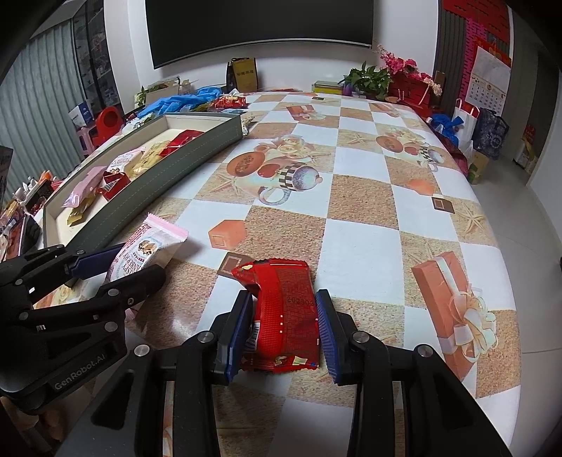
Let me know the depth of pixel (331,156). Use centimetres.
22.7 cm from the camera.
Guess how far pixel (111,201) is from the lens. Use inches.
That's 5.7 in.
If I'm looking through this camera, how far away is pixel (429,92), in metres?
About 0.865 m from the camera.
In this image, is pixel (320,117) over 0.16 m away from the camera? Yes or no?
yes
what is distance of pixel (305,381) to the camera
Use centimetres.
9.5 cm, roughly.
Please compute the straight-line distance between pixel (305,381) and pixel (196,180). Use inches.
It comes to 8.1 in.
